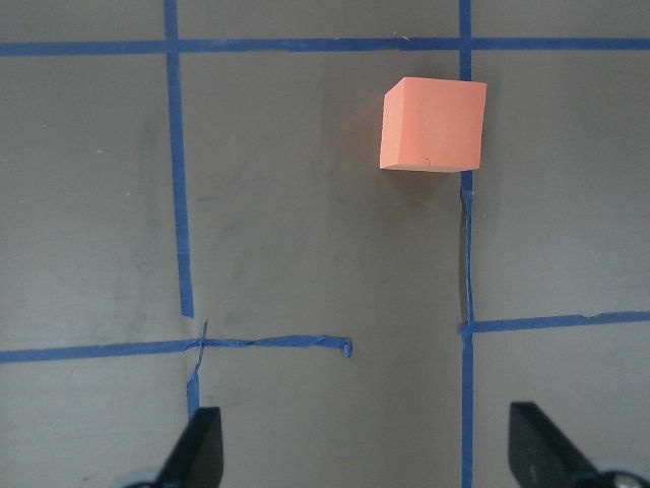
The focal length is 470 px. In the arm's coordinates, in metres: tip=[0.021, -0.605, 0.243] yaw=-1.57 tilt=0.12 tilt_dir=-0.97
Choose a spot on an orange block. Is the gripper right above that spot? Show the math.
Orange block: pixel (432, 129)
Spot straight below the gripper: (315, 305)
Gap right in the image ≈ 0.078 m
Gap up in the image ≈ 0.132 m
Image right, in the arm's axes = (cos(yaw), sin(yaw)) = (cos(-1.57), sin(-1.57)) = (0.001, -1.000)
Image up, in the arm's axes = (-sin(yaw), cos(yaw)) = (1.000, 0.001)
Move = gap right × image right + gap up × image up = 0.078 × (0.001, -1.000) + 0.132 × (1.000, 0.001) = (0.132, -0.078) m
Goal = tip + move = (0.021, -0.605) + (0.132, -0.078) = (0.153, -0.683) m
Distance to move = √(0.132² + (-0.078)²) = 0.153 m
Lined up (within 0.02 m)? 0.153 ≥ 0.02, so no
